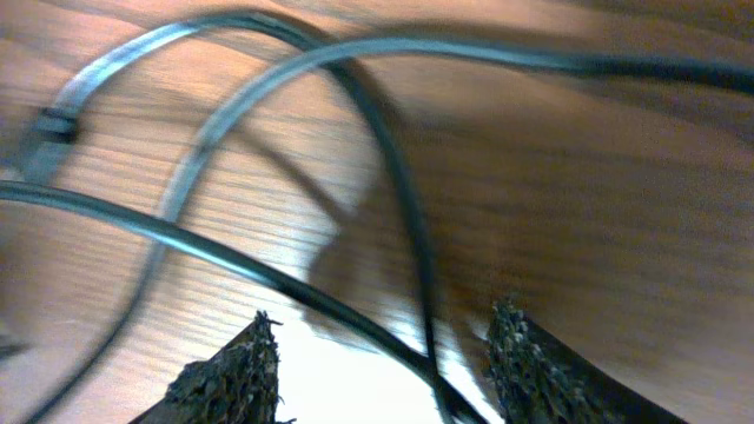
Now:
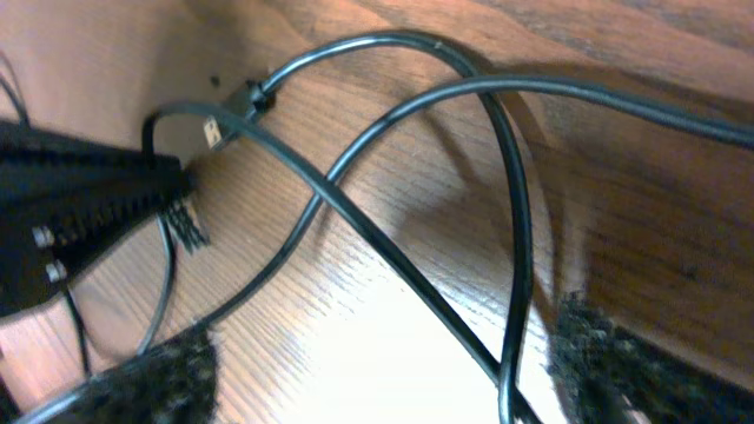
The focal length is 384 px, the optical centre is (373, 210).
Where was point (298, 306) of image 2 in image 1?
[151, 377]
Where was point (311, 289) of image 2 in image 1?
[159, 351]
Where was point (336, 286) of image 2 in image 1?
[184, 338]
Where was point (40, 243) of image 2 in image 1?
out of view
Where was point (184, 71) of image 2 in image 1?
out of view
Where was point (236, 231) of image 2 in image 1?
[50, 316]
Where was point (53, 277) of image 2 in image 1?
out of view
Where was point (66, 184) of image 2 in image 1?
out of view
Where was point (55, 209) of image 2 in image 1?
out of view
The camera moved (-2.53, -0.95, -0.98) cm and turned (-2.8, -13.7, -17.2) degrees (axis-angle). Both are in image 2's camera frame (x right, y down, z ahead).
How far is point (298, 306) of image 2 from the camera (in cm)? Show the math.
In image 1: (151, 377)
Lens distortion: small
With the camera's turn undone = (151, 377) rotated by (2.8, 13.7, 17.2) degrees = (231, 288)
Disparity in x = 231 - 298 = -67 px
Pixels from centre = 231 - 373 = -142 px
Depth = (focal length * move right - pixels from centre * move ahead) / disparity = (384 * (-2.53) - (-142) * (-0.98)) / (-67) = (-971.52 - 139.16) / (-67) = -1110.68 / (-67) = 16.6 cm
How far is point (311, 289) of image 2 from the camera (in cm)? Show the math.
In image 1: (159, 351)
Lens distortion: small
With the camera's turn undone = (159, 351) rotated by (2.8, 13.7, 17.2) degrees = (243, 269)
Disparity in x = 243 - 311 = -68 px
Pixels from centre = 243 - 373 = -130 px
Depth = (focal length * move right - pixels from centre * move ahead) / disparity = (384 * (-2.53) - (-130) * (-0.98)) / (-68) = (-971.52 - 127.4) / (-68) = -1098.92 / (-68) = 16.2 cm
